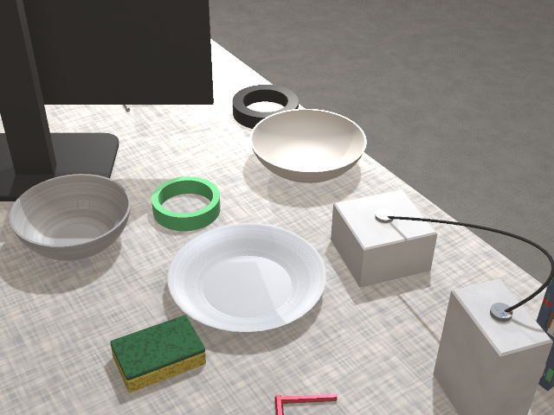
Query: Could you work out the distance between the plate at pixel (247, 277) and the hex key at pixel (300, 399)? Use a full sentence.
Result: From the plate at pixel (247, 277) to the hex key at pixel (300, 399) it is 7.8 inches.
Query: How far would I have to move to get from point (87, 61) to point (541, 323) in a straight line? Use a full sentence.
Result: The actual distance between point (87, 61) and point (541, 323) is close to 26.2 inches.
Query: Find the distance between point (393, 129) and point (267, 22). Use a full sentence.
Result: A string stretched from point (393, 129) to point (267, 22) would measure 36.6 inches.
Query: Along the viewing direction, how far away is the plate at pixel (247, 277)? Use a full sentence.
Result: The plate at pixel (247, 277) is at a depth of 36.8 inches.
